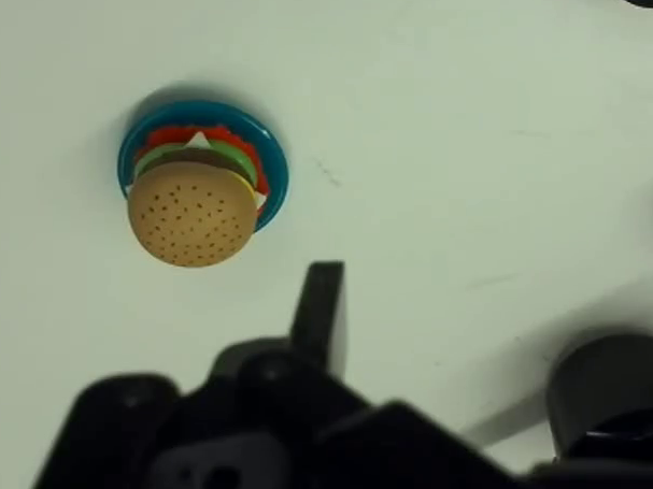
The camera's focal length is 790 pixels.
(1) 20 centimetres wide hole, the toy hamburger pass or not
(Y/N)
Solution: Y
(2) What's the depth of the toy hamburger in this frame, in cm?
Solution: 42.3 centimetres
